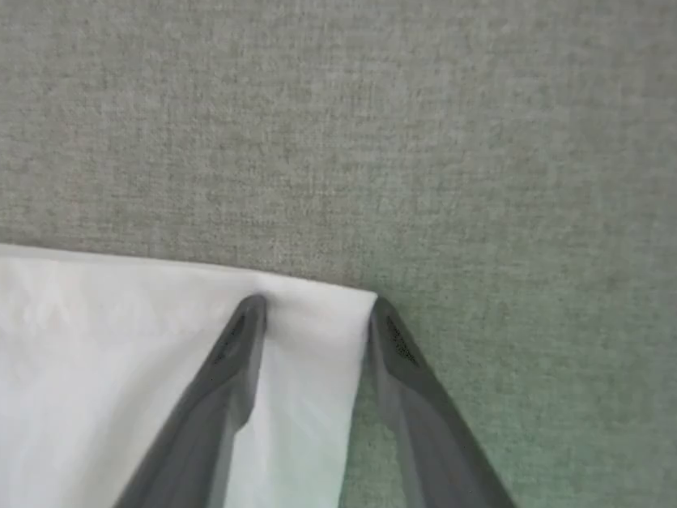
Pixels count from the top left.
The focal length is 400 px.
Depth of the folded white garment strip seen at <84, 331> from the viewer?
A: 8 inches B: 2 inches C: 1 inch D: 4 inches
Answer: D: 4 inches
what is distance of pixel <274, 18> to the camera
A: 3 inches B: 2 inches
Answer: A: 3 inches
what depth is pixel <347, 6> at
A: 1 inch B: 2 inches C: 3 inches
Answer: C: 3 inches
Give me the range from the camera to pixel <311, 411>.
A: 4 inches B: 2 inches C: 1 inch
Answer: A: 4 inches
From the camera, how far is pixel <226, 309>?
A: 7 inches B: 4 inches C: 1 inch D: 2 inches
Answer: B: 4 inches
